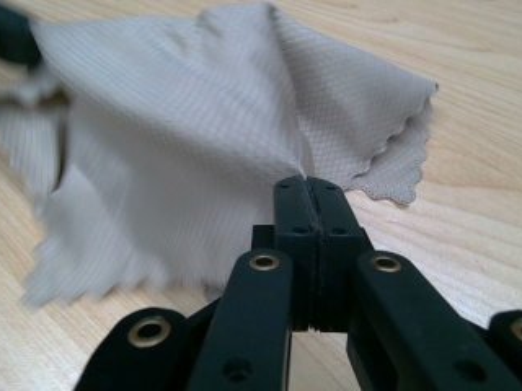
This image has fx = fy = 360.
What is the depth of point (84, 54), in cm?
14.8
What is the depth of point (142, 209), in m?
0.150
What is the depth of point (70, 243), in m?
0.161
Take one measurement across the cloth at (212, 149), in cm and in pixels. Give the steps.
Actual size ~ 21.7 cm
Edge pixels: (17, 169), (426, 129)
Size in the image = sqrt((426 - 17)**2 + (169 - 129)**2) = 411 px
